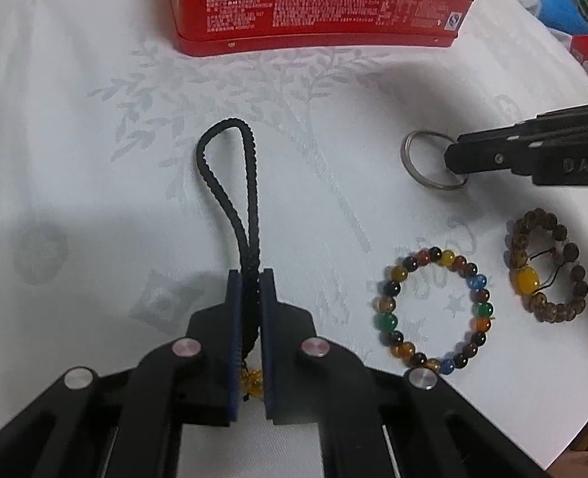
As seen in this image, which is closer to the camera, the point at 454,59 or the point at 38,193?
the point at 38,193

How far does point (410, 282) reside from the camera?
16.1 cm

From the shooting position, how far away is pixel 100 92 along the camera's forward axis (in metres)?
0.176

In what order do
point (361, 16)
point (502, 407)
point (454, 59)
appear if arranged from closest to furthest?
point (502, 407) < point (361, 16) < point (454, 59)

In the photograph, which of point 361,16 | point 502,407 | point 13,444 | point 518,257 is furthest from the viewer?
point 361,16

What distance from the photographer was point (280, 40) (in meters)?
0.210

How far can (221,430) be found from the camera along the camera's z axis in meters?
0.121

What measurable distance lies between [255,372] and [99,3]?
31.0cm

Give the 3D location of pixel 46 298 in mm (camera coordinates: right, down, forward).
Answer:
(-110, 31, 127)

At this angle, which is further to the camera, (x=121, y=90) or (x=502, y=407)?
(x=121, y=90)

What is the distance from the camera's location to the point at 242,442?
12.1cm

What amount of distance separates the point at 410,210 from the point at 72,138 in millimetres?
192

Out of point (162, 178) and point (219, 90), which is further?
point (219, 90)

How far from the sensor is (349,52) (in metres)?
0.227

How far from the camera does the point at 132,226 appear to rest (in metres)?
0.148

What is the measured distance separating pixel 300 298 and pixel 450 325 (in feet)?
0.253

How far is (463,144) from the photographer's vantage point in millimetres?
177

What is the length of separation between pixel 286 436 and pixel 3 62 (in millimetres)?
316

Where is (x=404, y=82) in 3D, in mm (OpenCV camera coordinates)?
(82, -109, 223)

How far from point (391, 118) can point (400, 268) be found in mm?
100

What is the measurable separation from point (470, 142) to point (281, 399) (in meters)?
0.171

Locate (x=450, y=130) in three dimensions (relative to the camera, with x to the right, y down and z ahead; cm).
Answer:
(10.8, -6.9, 21.1)

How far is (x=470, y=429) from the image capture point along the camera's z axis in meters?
0.054
